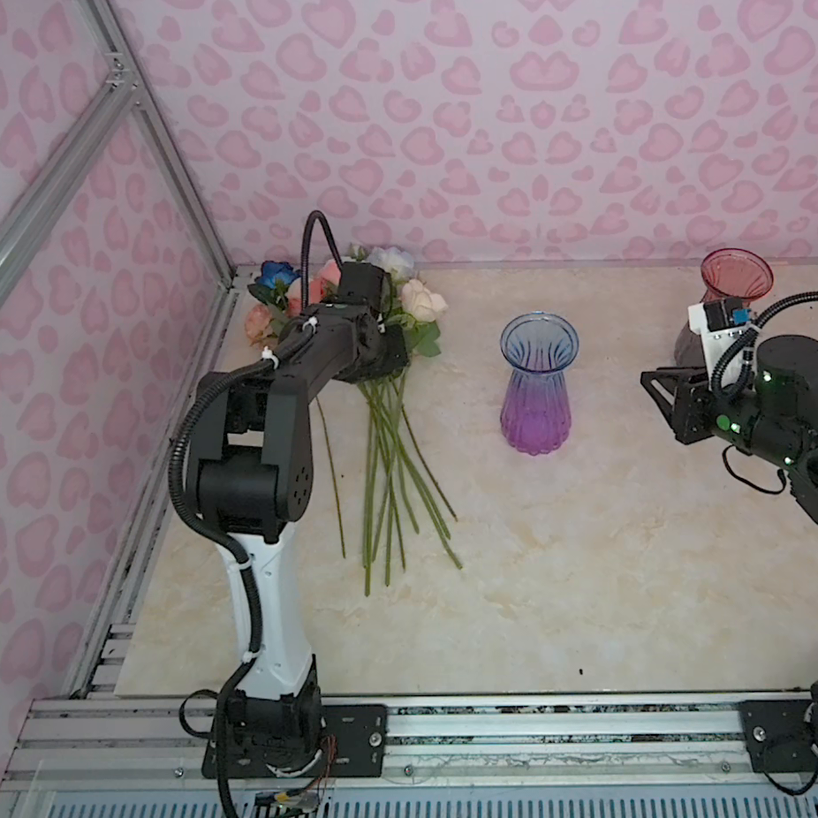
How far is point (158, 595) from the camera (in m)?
0.866
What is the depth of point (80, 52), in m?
0.883
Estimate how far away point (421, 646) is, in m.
0.822
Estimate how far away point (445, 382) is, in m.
1.073
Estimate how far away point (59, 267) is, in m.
0.847
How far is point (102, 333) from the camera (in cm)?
92.7
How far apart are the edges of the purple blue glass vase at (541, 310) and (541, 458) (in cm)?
23.9
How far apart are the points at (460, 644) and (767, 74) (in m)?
0.905
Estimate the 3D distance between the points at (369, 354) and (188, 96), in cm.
50.7
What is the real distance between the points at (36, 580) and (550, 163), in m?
0.917
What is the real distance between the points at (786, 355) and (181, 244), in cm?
99.9
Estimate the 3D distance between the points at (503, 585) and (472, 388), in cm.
31.5
